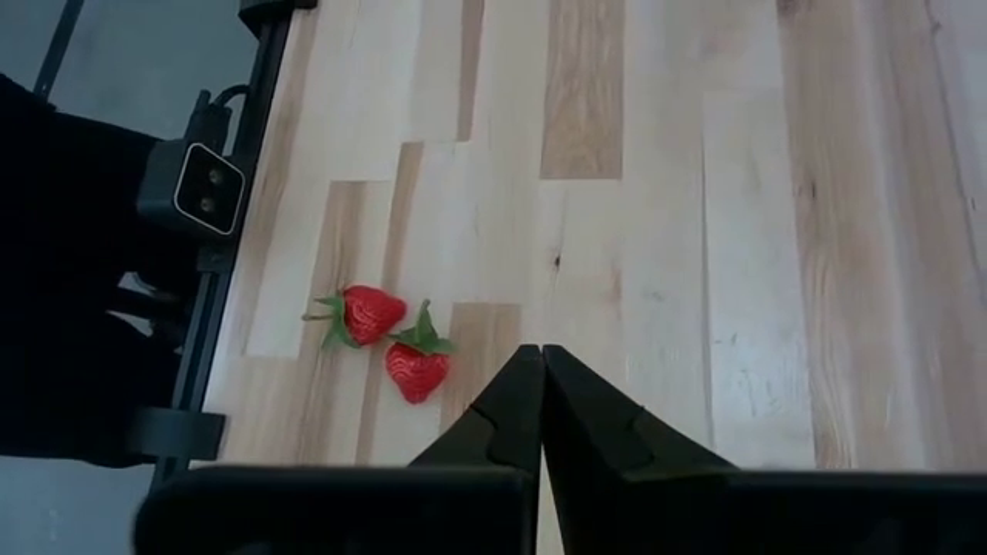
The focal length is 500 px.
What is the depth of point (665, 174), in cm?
27.7
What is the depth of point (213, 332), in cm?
29.8
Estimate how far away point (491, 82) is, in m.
0.313
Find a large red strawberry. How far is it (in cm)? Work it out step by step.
Location: (367, 310)
Endpoints: (345, 288), (367, 344)
Size in the image = sqrt((367 - 345)**2 + (344 - 288)**2) = 60 px
Actual size ~ 3.1 cm
Distance = focal length * actual size / size in the image = 500 * 3.1 / 60 = 25.8 cm
